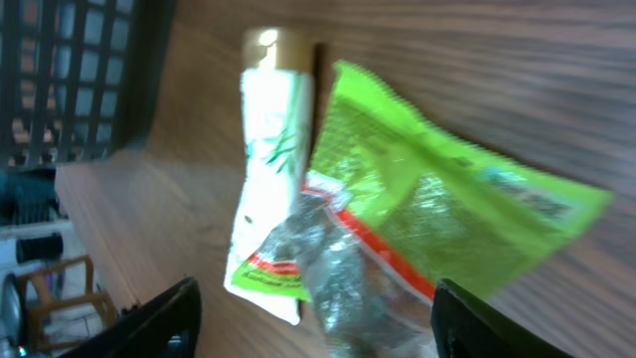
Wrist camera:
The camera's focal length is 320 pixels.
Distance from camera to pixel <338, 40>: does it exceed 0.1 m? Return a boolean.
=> true
